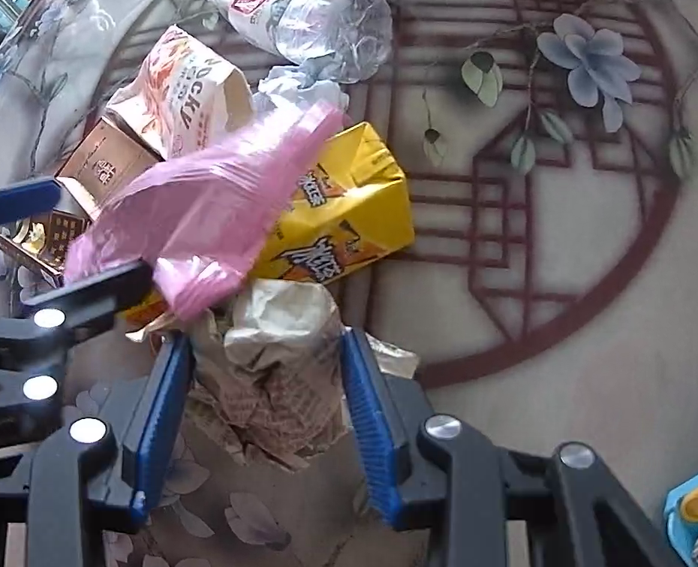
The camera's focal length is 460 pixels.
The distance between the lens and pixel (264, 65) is 281 millimeters.
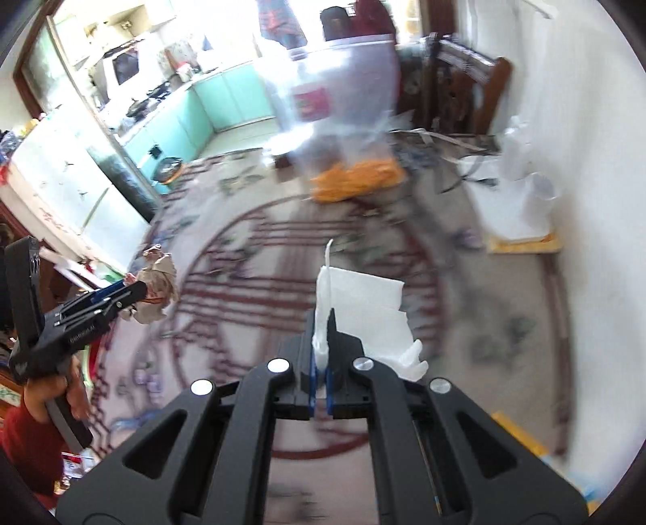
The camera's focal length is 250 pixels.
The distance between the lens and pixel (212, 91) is 2095 millimeters.
